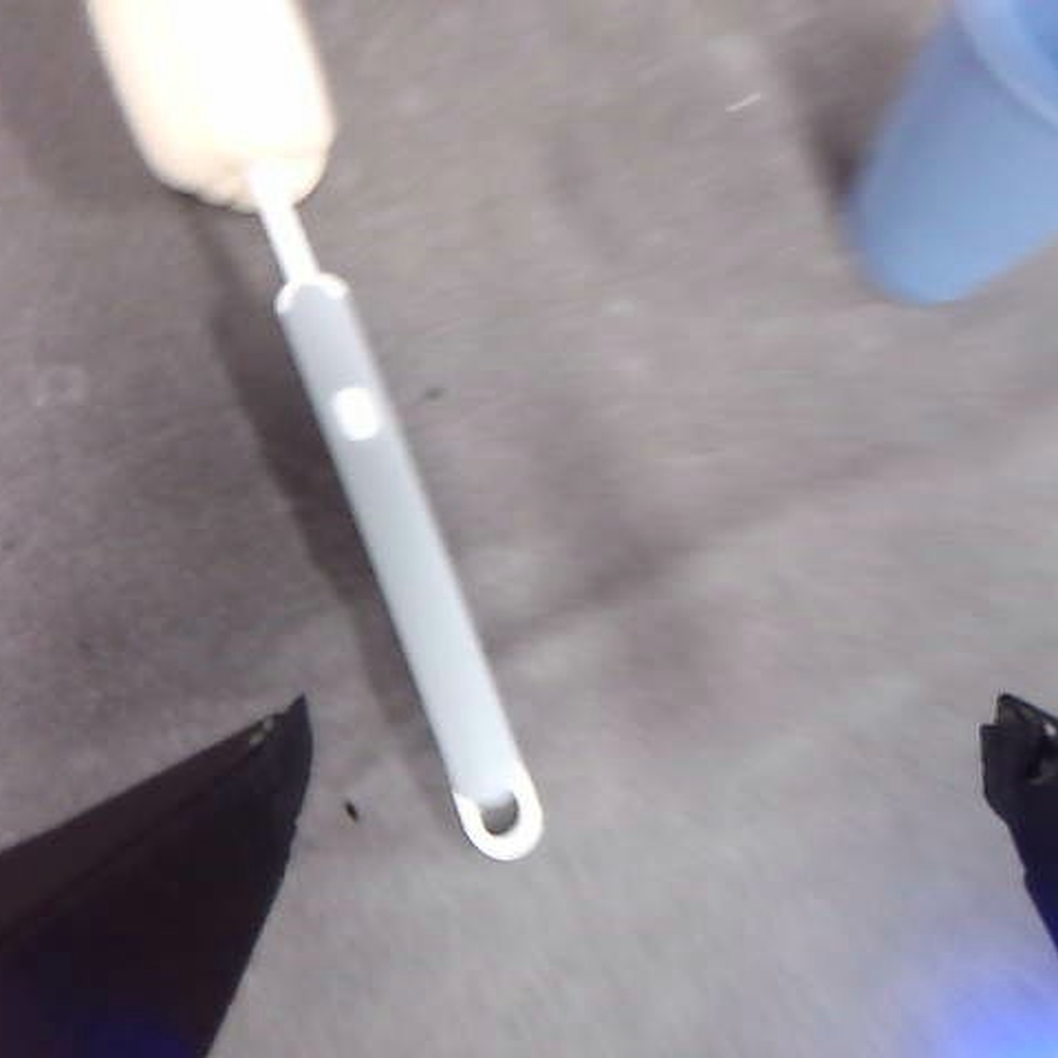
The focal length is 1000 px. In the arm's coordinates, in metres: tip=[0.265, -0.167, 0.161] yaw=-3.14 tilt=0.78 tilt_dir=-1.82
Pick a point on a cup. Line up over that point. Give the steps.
Cup: at (1037, 109)
Going straight down, the gripper lands at: (518, 840)
Error right in the picture ~ 0.115 m
Error up in the picture ~ 0.179 m
Picture right, in the arm's axes = (cos(yaw), sin(yaw)) = (cos(-3.14), sin(-3.14)) = (-1.000, -0.002)
Picture up, in the arm's axes = (-sin(yaw), cos(yaw)) = (0.002, -1.000)
Move = error right * picture right + error up * picture up = 0.115 * (-1.000, -0.002) + 0.179 * (0.002, -1.000) = (-0.115, -0.179) m
New position = tip + move = (0.265, -0.167) + (-0.115, -0.179) = (0.150, -0.346) m
Distance to move = sqrt((-0.115)**2 + (-0.179)**2) = 0.213 m
Lined up to begin with (within 0.02 m)? 0.213 >= 0.02, so no
